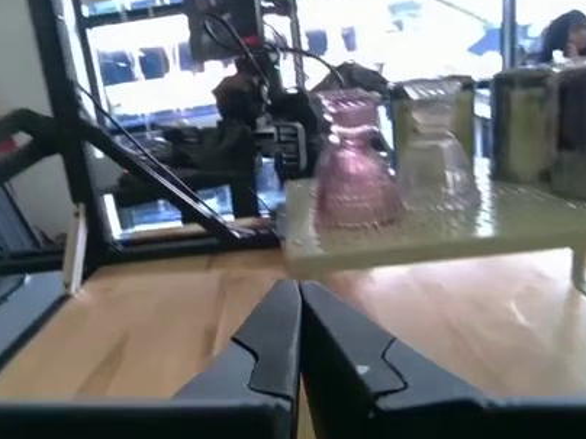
Quick one: depth of the spot at pixel column 402, row 135?
A) 175.5 centimeters
B) 81.2 centimeters
C) 37.6 centimeters
D) 17.4 centimeters

C

depth of the spot at pixel column 377, row 226
A) 68.1 centimeters
B) 34.2 centimeters

B

Now determine: the spot at pixel column 179, row 277 or the spot at pixel column 124, row 73, which is farther from the camera?
A) the spot at pixel column 179, row 277
B) the spot at pixel column 124, row 73

B

I want to know how far the spot at pixel column 21, row 60 is from the spot at pixel column 377, row 226.
A) 61.0 centimeters
B) 232.3 centimeters
C) 119.1 centimeters

B

